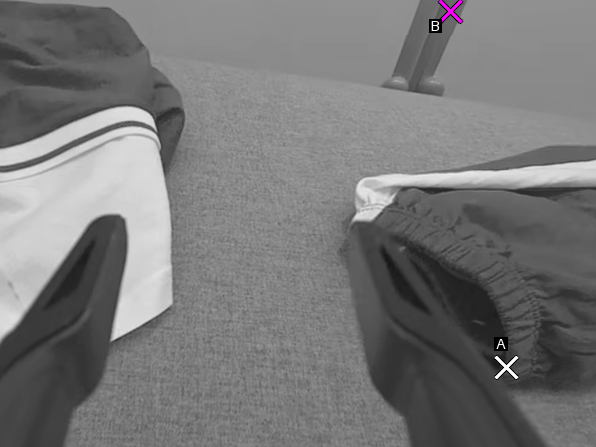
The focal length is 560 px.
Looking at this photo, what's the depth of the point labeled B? about 767 millimetres
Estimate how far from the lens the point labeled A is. about 242 millimetres
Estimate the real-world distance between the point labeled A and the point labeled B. about 639 millimetres
